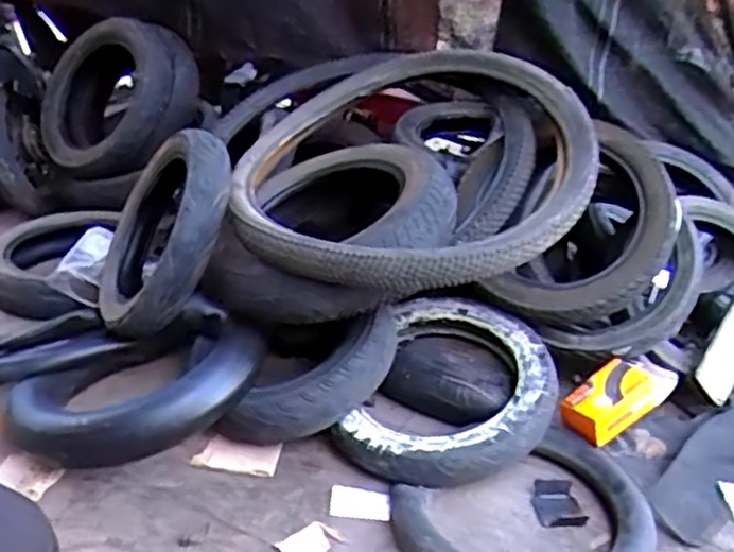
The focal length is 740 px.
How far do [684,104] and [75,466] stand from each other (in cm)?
140.7

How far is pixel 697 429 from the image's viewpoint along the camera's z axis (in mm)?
1152

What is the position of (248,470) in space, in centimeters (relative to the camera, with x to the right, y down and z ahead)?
(-16.9, 27.8, 105.8)

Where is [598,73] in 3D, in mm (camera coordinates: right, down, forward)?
(490, -427, 1568)

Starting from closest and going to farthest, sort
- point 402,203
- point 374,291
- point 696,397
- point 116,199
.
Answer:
1. point 374,291
2. point 402,203
3. point 696,397
4. point 116,199

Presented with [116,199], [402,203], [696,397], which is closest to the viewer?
[402,203]

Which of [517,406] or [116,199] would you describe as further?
[116,199]

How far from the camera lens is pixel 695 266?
123.6cm

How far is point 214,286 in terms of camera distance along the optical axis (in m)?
1.157

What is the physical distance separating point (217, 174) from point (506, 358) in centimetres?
53.1

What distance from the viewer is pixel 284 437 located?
108.9 cm

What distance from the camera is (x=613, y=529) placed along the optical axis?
0.968 metres

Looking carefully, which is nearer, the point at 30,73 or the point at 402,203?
the point at 402,203

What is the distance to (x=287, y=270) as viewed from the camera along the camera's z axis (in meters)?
1.017

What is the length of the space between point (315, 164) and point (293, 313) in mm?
384

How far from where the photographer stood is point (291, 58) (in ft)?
5.875

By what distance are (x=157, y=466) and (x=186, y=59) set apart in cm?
95.5

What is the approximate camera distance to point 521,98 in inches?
53.45

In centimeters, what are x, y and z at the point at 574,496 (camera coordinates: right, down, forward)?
(29.2, 31.0, 104.5)

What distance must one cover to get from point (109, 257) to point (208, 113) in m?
0.563

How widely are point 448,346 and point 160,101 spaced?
0.806 m

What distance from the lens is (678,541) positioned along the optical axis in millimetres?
975

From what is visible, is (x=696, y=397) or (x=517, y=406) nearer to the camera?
(x=517, y=406)
